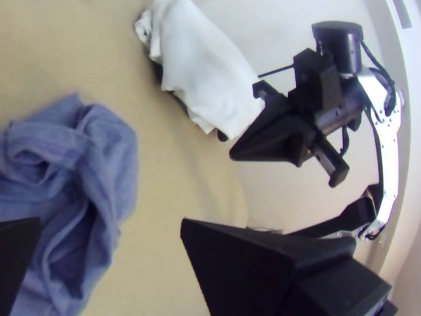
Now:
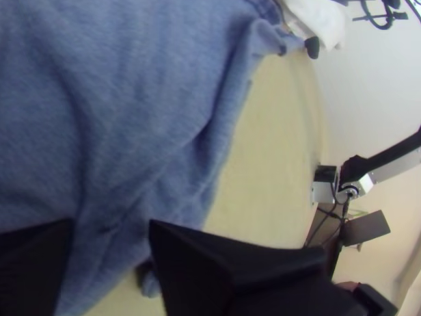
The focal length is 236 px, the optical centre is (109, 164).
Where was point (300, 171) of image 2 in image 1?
hidden
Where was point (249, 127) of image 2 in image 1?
[119, 267]
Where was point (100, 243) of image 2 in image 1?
out of view
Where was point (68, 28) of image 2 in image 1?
out of view
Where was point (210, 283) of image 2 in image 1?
on the gripper
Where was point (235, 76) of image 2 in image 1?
[84, 263]
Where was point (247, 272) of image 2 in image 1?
on the gripper
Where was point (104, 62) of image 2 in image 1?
out of view
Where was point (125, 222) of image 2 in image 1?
out of view
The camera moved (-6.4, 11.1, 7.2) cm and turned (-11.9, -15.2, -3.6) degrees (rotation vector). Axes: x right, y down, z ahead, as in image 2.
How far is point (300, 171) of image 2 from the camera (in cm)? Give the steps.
Match in image 1: hidden, so can't triangulate
Depth ≈ 31.1 cm
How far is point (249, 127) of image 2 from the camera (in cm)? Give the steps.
Match in image 1: (119, 267)
Lens distortion: too large to triangulate
Depth ≈ 21.2 cm
